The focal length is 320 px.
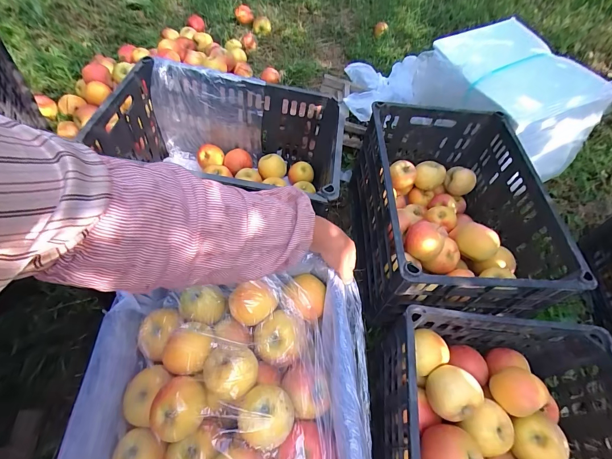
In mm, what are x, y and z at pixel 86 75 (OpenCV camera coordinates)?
(-699, -490, 1007)

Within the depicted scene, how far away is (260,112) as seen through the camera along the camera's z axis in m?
0.820

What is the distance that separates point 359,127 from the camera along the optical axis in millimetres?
1005

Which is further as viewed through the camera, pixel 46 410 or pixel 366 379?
pixel 46 410

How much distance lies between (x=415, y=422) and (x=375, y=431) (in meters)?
0.198

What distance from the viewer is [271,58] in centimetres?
138.0

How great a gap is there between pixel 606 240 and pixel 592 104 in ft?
1.116

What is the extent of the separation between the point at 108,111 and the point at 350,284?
0.612 metres

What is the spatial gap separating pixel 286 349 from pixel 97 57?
46.04 inches

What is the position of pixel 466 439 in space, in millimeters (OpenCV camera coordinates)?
(243, 317, 475)

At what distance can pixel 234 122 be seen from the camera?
0.851m

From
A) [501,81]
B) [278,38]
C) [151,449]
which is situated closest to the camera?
[151,449]

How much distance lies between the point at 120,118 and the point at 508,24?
39.58 inches

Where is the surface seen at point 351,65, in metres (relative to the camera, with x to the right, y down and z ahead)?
(0.175, -0.628, 1.205)

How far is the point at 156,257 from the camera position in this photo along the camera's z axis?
26.0cm

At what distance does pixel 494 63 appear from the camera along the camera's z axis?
882mm

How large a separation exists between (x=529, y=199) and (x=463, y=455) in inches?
20.86

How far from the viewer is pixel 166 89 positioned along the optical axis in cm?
77.8

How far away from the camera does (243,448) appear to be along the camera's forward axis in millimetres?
394

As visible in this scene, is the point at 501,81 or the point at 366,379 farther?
the point at 501,81

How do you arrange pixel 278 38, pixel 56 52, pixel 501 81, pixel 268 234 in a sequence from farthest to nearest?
1. pixel 278 38
2. pixel 56 52
3. pixel 501 81
4. pixel 268 234

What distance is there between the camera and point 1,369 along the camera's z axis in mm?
613
